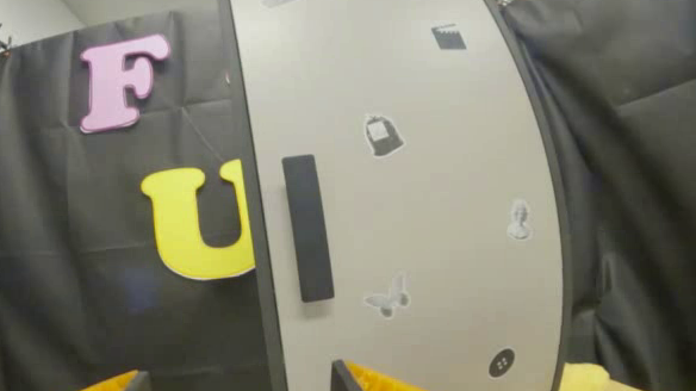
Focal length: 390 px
From this vantage point, how far off is the dark vertical handle at (x=308, y=228)? In centimetres, please. Roughly is fine.
about 36 cm
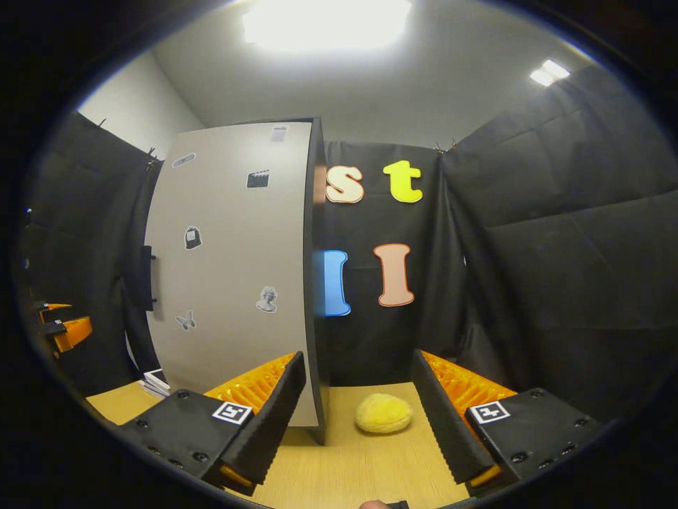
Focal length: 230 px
From this vantage point, how far off is the yellow sponge at (x=385, y=413)? In centimetres, please. Roughly is fine.
about 44 cm
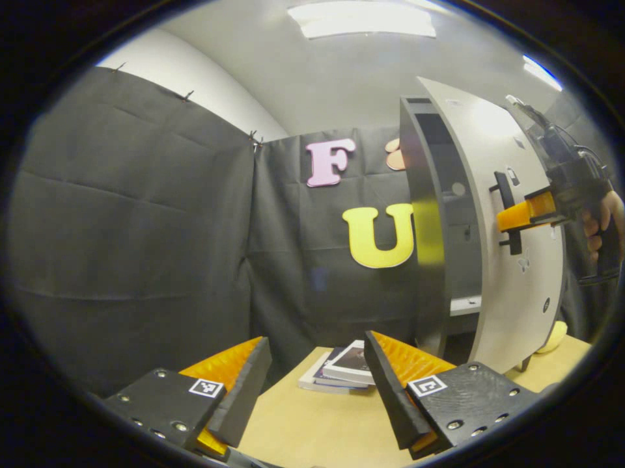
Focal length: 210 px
From this vantage point, how far off is point (x=226, y=220)? In centimetres, please. Roughly is fine.
about 100 cm
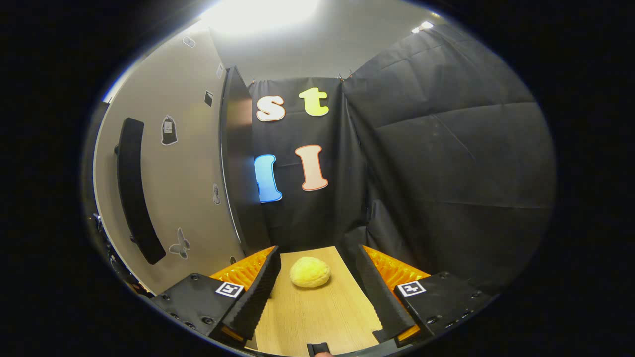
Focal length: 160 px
From this vantage point, how far off is point (x=349, y=143)? In centimetres, please. Roughly is fine.
about 100 cm
